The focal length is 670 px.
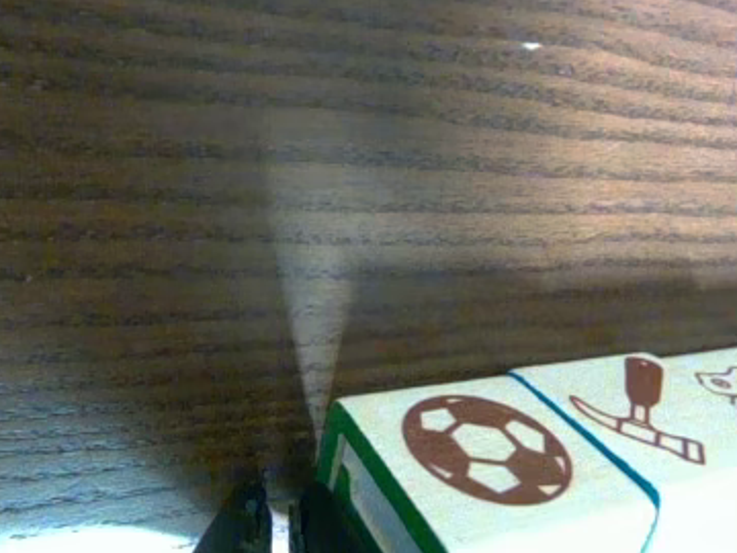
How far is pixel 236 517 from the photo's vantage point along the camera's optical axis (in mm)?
78

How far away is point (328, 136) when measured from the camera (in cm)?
7.8

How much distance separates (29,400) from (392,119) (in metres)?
0.05

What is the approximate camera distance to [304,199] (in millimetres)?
80

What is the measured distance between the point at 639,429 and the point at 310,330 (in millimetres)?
51

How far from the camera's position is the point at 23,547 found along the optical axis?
81mm

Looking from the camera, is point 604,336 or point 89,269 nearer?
point 89,269

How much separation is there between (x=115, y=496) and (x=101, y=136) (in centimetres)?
4.8

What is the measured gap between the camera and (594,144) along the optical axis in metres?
0.10

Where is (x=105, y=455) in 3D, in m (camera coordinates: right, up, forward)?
(-0.034, -0.023, 0.081)

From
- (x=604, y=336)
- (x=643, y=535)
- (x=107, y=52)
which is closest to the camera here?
(x=107, y=52)

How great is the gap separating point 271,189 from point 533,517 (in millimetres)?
49

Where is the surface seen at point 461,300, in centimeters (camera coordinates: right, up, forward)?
(1.3, -0.3, 10.0)

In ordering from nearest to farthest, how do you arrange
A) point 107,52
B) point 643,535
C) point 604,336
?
1. point 107,52
2. point 643,535
3. point 604,336

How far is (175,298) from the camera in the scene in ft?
0.25

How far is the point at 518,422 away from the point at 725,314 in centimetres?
6.0

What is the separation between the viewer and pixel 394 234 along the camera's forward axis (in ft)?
0.29

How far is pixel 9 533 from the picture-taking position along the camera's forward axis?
7.9 centimetres

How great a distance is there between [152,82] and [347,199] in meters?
0.03

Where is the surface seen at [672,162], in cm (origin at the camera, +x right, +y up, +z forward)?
(4.6, 1.7, 10.9)

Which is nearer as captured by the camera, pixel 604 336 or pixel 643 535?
pixel 643 535

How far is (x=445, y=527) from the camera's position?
0.251 feet
